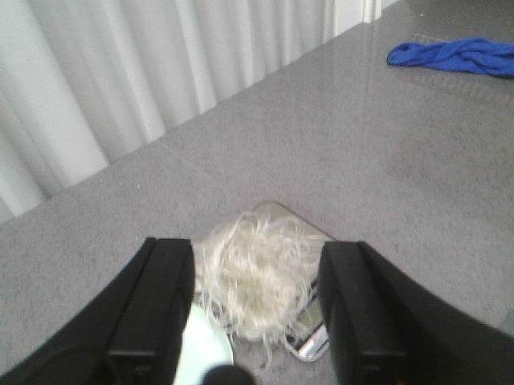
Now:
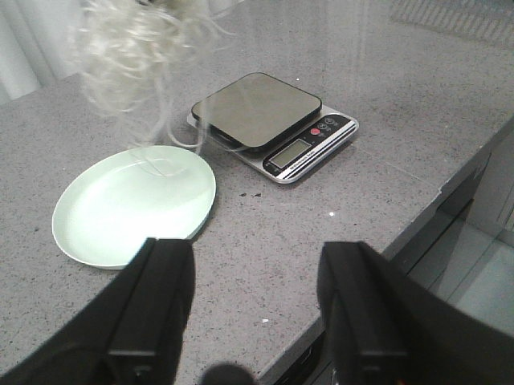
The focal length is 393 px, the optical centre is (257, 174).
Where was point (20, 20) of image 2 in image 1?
[23, 137]
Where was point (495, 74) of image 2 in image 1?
out of view
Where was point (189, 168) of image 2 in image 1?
[204, 333]
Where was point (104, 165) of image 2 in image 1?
hidden
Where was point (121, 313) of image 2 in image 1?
on the gripper
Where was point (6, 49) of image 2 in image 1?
[8, 171]
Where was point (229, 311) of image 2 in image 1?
out of view
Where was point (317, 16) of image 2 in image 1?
[327, 111]
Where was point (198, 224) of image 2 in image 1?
out of view
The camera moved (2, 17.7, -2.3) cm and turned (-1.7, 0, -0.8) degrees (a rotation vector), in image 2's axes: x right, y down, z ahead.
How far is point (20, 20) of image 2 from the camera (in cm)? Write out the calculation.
Match in image 1: (23, 137)
Lens distortion: small
Without the rotation = (23, 137) rotated by (1.7, 0, 0.8) degrees = (23, 122)
Disparity in y = 122 - 20 = 102 px
Pixels from centre = 122 - 174 = -52 px
Depth = (focal length · move down - pixels from centre · move ahead) / disparity = (393 · 17.7 - (-52) · (-2.3)) / 102 = (6956.1 - 119.6) / 102 = 6836.5 / 102 = 67.0 cm
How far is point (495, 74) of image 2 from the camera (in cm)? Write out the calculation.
Match in image 1: out of view, so can't triangulate
Depth by eye ≈ 58.9 cm
